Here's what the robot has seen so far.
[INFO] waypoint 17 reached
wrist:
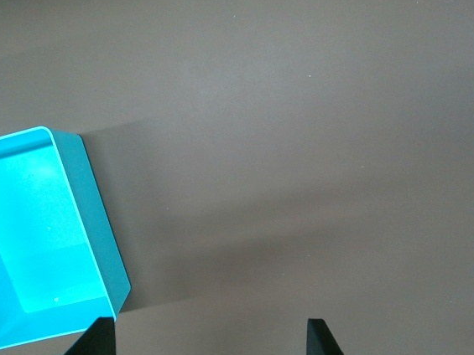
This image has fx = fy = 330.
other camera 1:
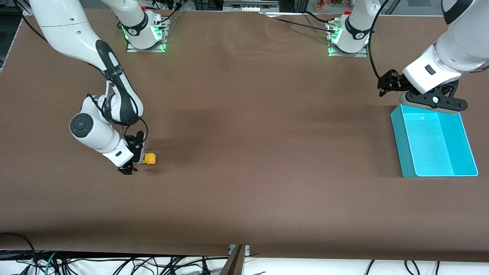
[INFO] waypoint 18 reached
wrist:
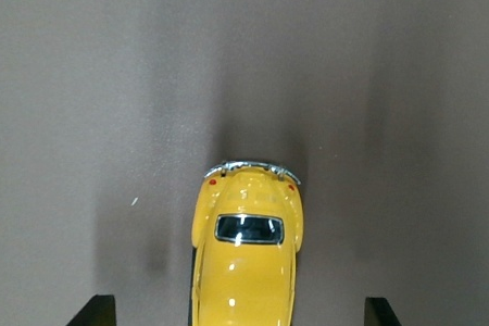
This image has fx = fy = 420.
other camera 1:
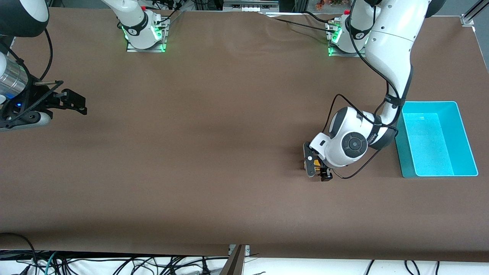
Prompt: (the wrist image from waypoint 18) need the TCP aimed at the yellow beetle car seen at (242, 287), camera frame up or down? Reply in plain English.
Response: Shift up.

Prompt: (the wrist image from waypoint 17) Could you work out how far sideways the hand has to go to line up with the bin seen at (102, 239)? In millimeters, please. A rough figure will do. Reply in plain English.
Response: Should be 206 millimeters to the left.

